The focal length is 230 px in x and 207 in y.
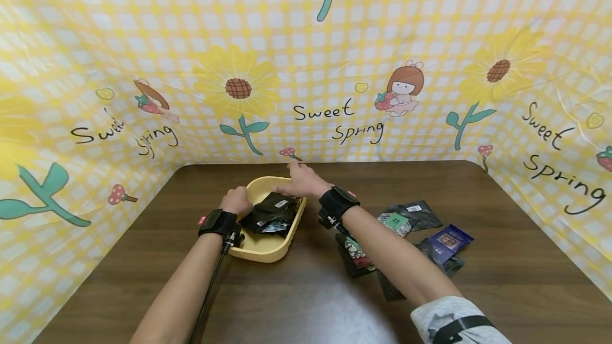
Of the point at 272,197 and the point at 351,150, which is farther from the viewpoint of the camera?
the point at 351,150

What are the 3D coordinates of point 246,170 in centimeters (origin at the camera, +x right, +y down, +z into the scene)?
(-25.0, -0.7, 84.8)

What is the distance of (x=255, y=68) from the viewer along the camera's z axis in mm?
502

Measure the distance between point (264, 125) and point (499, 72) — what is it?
1.992ft

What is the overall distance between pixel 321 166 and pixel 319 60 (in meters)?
0.380

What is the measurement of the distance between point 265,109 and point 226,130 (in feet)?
0.441

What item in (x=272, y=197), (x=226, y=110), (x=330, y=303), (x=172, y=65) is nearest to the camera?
(x=330, y=303)

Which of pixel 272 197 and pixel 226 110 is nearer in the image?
pixel 226 110

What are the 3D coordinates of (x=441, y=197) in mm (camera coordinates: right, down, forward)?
(345, 78, 637)

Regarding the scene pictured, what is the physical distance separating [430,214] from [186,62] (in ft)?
2.214

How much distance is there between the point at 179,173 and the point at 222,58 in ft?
1.618

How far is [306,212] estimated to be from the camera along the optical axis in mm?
607

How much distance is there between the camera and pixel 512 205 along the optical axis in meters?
0.600

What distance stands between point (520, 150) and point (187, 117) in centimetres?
83.5

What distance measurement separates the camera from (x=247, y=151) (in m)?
0.737

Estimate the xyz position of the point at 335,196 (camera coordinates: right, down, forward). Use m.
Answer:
(0.035, 0.049, 0.406)

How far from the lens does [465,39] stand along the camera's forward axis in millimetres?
502

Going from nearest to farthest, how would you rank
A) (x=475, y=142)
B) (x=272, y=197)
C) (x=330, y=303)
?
(x=330, y=303), (x=272, y=197), (x=475, y=142)

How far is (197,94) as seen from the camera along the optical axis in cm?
53.4

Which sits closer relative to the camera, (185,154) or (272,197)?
(272,197)

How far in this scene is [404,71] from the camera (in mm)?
577

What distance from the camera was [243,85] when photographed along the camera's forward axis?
1.721ft

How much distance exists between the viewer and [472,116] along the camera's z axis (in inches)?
25.72
